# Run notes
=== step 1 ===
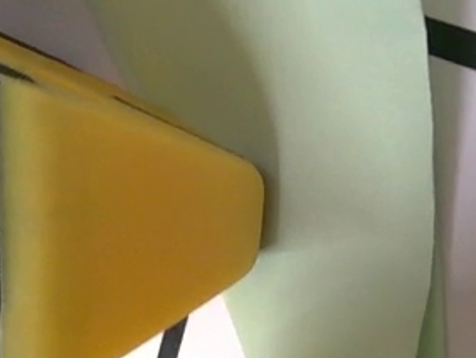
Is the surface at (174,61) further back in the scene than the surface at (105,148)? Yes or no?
Yes
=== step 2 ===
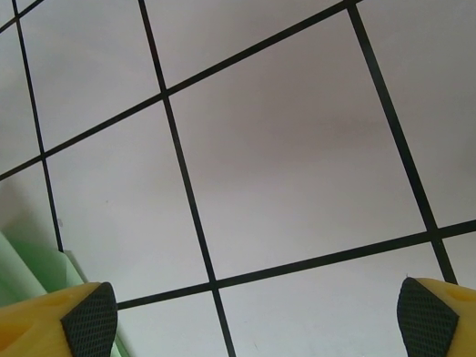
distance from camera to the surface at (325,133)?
Around 15.1 cm.
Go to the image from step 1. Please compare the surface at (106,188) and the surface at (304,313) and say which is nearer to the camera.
The nearer one is the surface at (106,188).
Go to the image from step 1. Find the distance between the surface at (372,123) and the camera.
8.2 cm, roughly.
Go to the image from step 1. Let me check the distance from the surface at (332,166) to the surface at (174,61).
About 3.1 cm.
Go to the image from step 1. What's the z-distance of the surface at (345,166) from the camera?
Maybe 8.5 cm.
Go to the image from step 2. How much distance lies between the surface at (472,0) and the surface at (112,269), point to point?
I'd say 21.0 cm.
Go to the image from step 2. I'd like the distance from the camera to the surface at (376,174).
It's 14.2 cm away.
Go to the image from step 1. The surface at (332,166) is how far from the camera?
The depth is 8.6 cm.
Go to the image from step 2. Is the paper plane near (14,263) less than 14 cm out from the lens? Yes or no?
No
